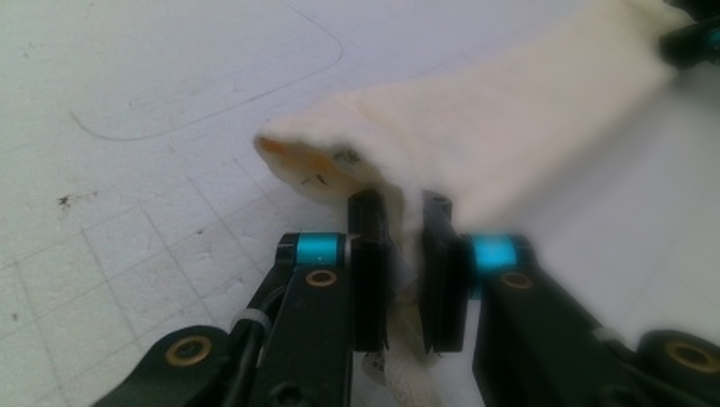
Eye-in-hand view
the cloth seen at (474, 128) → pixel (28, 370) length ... 18 cm
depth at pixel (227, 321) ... 11 cm
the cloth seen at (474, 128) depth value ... 17 cm
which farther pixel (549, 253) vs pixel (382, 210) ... pixel (549, 253)
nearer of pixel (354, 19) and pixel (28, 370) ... pixel (28, 370)
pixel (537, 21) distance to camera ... 27 cm
